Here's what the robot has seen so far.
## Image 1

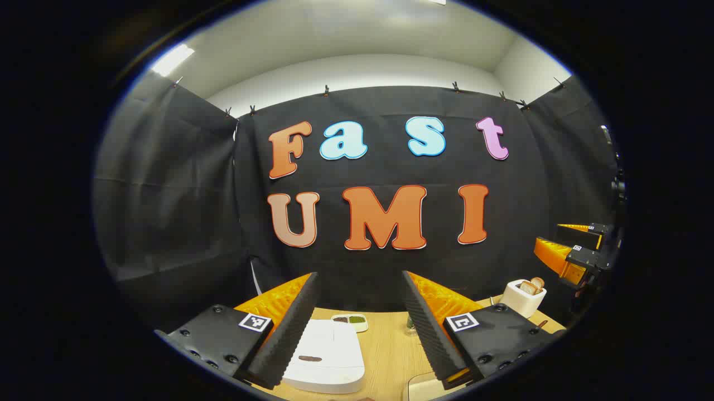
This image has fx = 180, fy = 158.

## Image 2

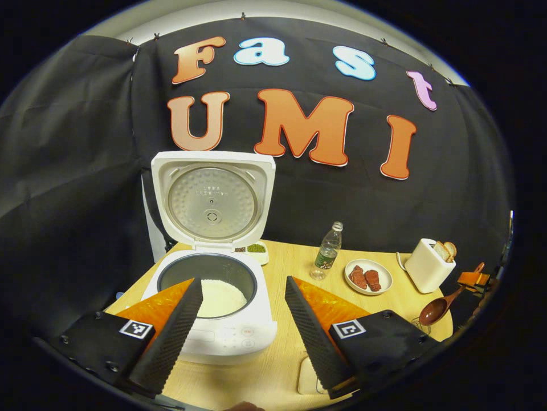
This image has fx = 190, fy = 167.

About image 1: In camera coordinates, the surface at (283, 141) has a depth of 87.7 cm.
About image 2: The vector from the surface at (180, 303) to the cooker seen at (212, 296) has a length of 34.1 cm.
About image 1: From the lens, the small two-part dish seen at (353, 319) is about 65.4 cm away.
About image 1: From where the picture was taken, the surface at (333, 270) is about 80.1 cm away.
